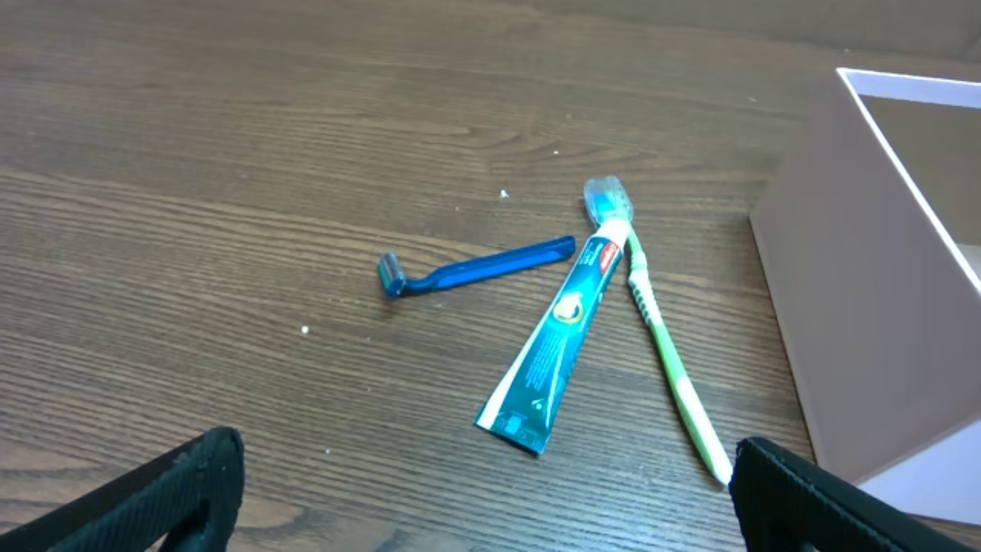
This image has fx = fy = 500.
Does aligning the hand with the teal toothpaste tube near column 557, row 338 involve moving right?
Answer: Yes.
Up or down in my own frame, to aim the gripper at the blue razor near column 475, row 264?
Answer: In gripper coordinates, the vertical direction toward the blue razor near column 475, row 264 is down.
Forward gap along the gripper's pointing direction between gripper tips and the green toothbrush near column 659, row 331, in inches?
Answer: 6 inches or so.
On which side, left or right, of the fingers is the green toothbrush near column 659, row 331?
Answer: I'd say right.
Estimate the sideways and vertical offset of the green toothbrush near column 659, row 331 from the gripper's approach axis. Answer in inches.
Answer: It's 3 inches to the right and 3 inches down.
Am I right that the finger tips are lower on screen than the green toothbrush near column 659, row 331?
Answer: Yes.
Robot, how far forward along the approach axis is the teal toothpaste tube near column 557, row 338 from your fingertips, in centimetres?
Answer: 13 centimetres in the pointing direction.
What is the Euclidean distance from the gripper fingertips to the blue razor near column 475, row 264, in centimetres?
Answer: Approximately 19 centimetres.
